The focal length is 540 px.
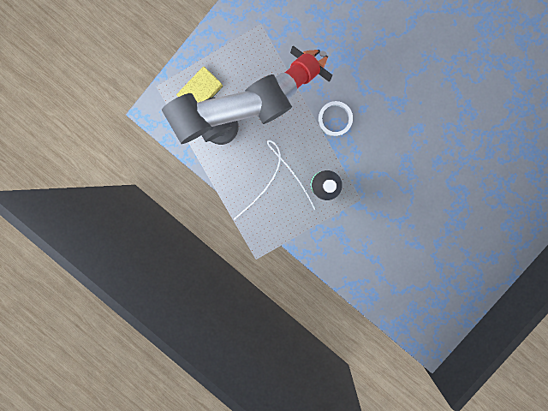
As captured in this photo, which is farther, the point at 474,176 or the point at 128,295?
the point at 474,176

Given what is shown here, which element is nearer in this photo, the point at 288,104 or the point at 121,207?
the point at 288,104

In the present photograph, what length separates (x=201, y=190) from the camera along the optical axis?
2.287 metres

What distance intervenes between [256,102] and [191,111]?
14.7cm

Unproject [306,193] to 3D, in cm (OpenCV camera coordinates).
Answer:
(9.2, -3.3, 154.2)

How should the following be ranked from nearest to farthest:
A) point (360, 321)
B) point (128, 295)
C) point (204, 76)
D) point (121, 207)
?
1. point (128, 295)
2. point (204, 76)
3. point (121, 207)
4. point (360, 321)

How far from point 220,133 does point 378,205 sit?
50.7cm

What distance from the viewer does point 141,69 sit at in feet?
7.451

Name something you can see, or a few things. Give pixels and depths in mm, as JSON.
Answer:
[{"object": "bottle", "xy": [326, 185], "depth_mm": 1243}, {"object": "sponge", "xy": [202, 86], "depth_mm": 1506}]

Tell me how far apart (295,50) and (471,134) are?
574 millimetres

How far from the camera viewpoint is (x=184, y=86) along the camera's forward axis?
59.37 inches

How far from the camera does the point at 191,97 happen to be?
1170 millimetres

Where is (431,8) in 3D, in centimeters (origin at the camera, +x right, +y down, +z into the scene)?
(44.0, -55.3, 150.5)

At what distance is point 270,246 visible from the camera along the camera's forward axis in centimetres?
155.9

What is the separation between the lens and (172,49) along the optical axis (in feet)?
7.418

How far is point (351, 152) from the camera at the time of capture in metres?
1.535

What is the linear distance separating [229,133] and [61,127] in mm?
1120

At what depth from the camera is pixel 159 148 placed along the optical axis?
2286 millimetres
